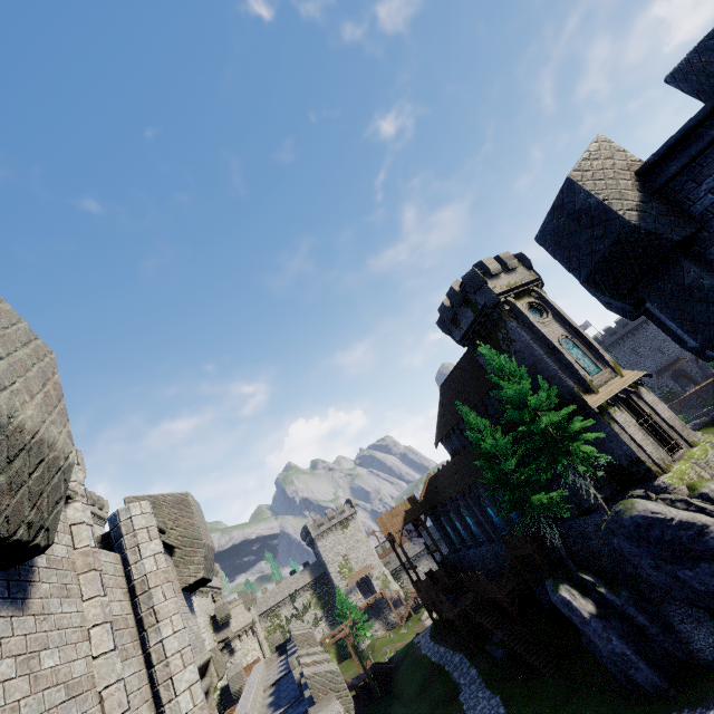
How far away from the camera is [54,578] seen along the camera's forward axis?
120 inches

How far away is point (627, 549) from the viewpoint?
20.7 meters

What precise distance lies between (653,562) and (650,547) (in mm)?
939

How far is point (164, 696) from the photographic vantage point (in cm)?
505

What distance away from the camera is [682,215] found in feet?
16.6

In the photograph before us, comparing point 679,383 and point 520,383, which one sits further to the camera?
point 679,383

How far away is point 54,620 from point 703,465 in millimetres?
33739

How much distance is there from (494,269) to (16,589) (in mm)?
33495

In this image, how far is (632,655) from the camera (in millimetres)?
20750

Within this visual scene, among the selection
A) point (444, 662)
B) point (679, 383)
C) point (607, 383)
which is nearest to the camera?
point (607, 383)

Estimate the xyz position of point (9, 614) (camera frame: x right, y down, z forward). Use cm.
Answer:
(-234, 173, 240)

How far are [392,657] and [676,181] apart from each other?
195 feet

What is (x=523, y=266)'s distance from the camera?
32.9 metres

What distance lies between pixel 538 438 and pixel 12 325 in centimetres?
2412

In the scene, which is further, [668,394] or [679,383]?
[679,383]

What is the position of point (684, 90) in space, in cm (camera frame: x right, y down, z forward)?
(508, -413, 554)

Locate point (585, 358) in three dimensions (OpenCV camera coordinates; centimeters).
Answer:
(1825, 13, 2856)

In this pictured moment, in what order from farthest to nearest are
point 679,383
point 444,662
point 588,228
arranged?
1. point 679,383
2. point 444,662
3. point 588,228

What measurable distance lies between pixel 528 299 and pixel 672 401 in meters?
57.3

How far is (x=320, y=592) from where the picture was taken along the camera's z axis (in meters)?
68.6

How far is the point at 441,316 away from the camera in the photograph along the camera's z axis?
36062 millimetres

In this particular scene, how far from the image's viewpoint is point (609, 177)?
5.47 meters

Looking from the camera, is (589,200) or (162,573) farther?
(162,573)
